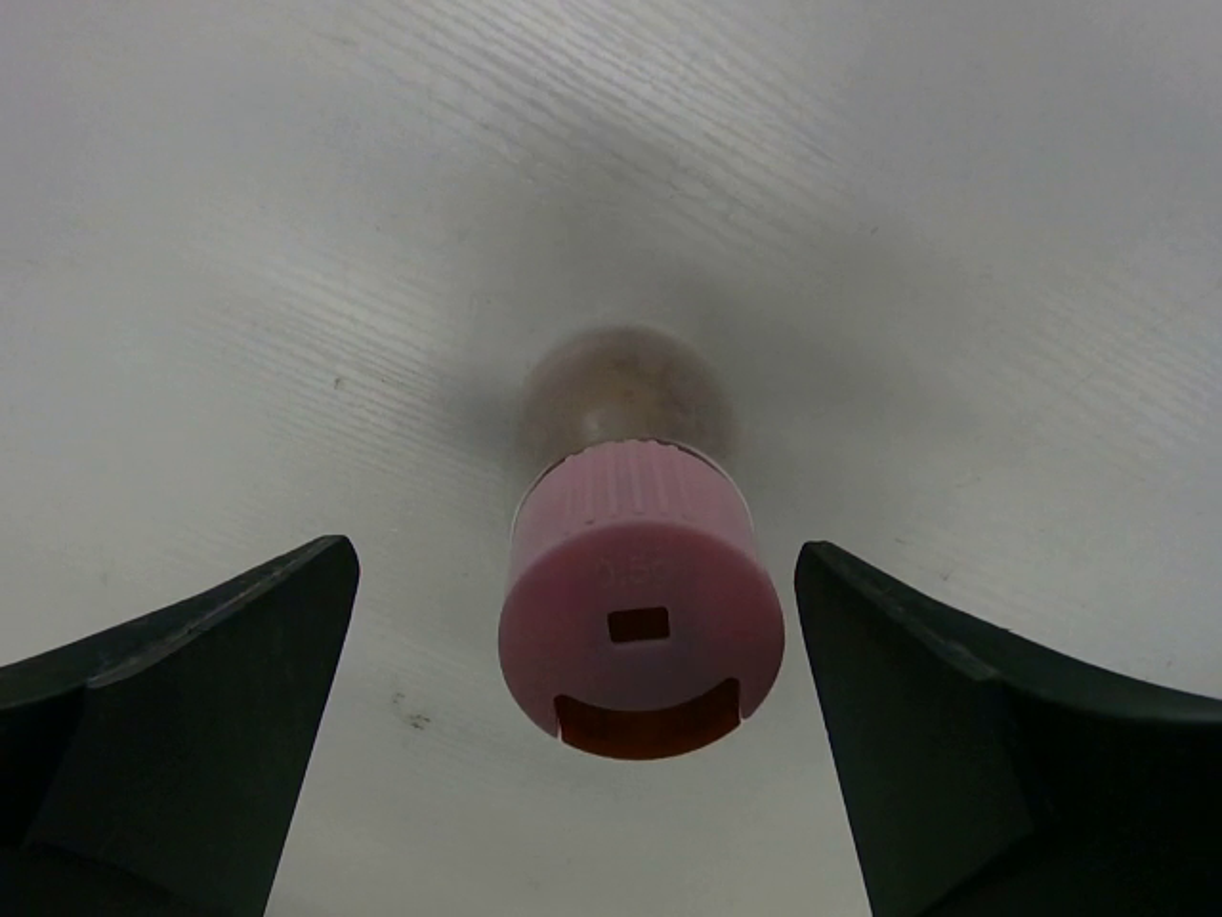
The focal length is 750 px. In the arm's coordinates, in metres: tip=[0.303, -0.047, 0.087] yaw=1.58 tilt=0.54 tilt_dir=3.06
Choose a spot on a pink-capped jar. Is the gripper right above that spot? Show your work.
Pink-capped jar: at (642, 625)
Spot straight below the gripper: (576, 554)
Error right in the picture ≈ 0.010 m
Error up in the picture ≈ 0.003 m
Picture right, in the arm's axes = (cos(yaw), sin(yaw)) = (cos(1.58), sin(1.58)) = (-0.009, 1.000)
Picture up, in the arm's axes = (-sin(yaw), cos(yaw)) = (-1.000, -0.009)
Move = error right × picture right + error up × picture up = 0.010 × (-0.009, 1.000) + 0.003 × (-1.000, -0.009) = (-0.003, 0.010) m
New position = tip + move = (0.303, -0.047) + (-0.003, 0.010) = (0.300, -0.037) m
Distance to move = √((-0.003)² + 0.010²) = 0.010 m
Lined up (within 0.02 m)? 0.010 < 0.02, so yes
